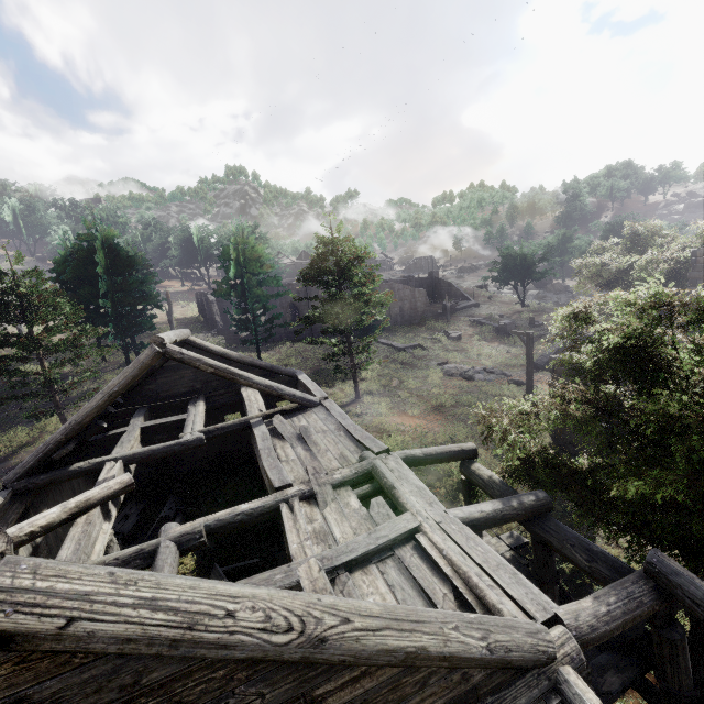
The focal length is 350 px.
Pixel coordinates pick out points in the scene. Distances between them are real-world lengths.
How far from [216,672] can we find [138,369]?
936 centimetres

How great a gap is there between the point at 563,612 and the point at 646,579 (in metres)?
1.57

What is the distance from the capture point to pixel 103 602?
209 centimetres

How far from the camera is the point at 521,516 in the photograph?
22.3 ft

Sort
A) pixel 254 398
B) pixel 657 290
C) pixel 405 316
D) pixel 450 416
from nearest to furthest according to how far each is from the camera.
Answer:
pixel 657 290
pixel 254 398
pixel 450 416
pixel 405 316

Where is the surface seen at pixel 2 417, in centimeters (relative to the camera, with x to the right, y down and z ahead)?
(-2152, 403, 2169)

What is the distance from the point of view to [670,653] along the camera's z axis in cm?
519

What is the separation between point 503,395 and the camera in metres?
22.9

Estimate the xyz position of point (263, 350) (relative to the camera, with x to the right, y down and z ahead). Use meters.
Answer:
(-8.72, -0.16, 34.66)

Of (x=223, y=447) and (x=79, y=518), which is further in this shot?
(x=223, y=447)

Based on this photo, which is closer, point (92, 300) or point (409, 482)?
point (409, 482)

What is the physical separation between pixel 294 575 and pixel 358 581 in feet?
3.27

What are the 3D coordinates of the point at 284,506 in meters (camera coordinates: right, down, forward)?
(-1.36, 3.11, 7.07)

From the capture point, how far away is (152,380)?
47.8 feet

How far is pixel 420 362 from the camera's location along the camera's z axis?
31.2 m

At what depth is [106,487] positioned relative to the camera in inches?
319

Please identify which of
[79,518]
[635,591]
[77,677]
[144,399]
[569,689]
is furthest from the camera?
[144,399]

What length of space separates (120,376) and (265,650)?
31.7 ft

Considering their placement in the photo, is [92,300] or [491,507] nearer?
[491,507]

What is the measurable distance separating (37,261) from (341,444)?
93.8 meters

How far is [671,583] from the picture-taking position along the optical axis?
15.4 ft

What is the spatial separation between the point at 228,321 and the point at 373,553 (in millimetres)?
43458

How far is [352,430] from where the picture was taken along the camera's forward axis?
9984 mm
